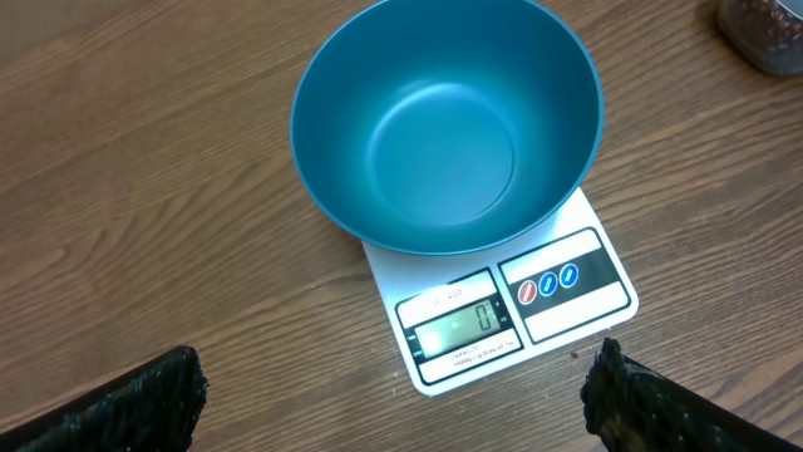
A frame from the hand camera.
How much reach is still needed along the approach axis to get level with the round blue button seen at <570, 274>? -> 0.152m
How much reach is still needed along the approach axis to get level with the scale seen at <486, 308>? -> 0.144m
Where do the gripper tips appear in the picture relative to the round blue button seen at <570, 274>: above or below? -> Below
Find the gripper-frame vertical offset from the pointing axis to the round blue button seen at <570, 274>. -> Down 0.071m
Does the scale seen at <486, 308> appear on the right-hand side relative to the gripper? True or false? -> True
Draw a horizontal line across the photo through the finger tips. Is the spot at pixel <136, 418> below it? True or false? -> True
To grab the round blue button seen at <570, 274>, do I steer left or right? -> Right
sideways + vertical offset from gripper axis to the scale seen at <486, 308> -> Right 0.055m and down 0.092m
